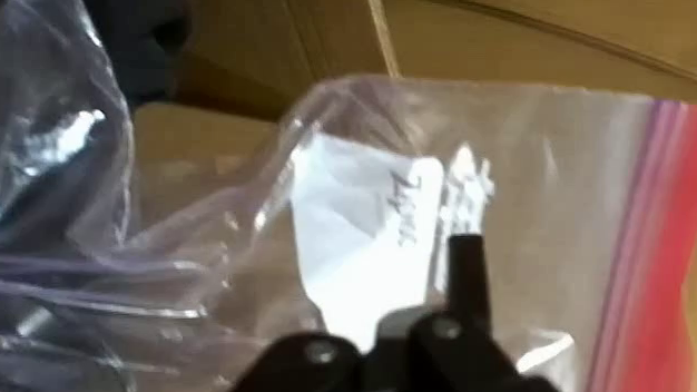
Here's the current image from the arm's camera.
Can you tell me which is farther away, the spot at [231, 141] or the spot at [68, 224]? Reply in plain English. The spot at [231, 141] is the more distant one.
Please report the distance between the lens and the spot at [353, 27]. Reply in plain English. Roughly 0.366 m.
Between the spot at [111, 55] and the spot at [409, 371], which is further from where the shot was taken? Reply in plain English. Looks like the spot at [111, 55].
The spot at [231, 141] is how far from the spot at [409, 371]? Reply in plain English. It's about 0.328 m.
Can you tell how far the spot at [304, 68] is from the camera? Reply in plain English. Somewhere near 0.408 m.
